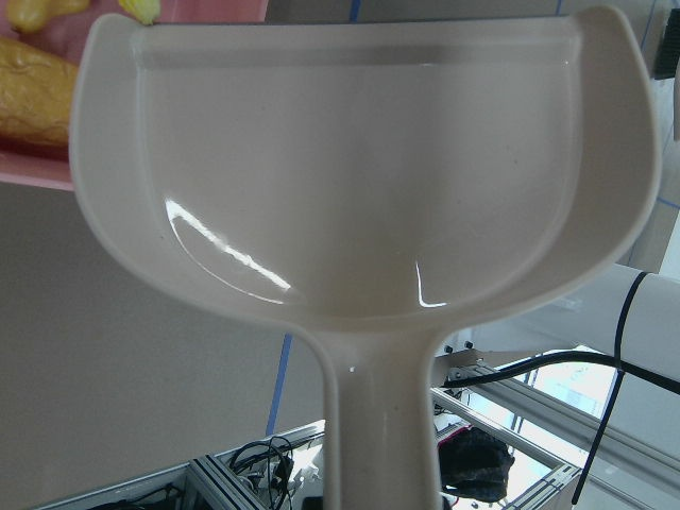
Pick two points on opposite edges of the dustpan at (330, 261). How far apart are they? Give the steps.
True size ≈ 16.6 cm
Edge pixels: (123, 264), (617, 257)
Size in the image = √((617 - 123)² + (264 - 257)²) = 494 px
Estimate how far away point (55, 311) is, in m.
0.361
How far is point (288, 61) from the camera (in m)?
0.210
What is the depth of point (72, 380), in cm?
38.4
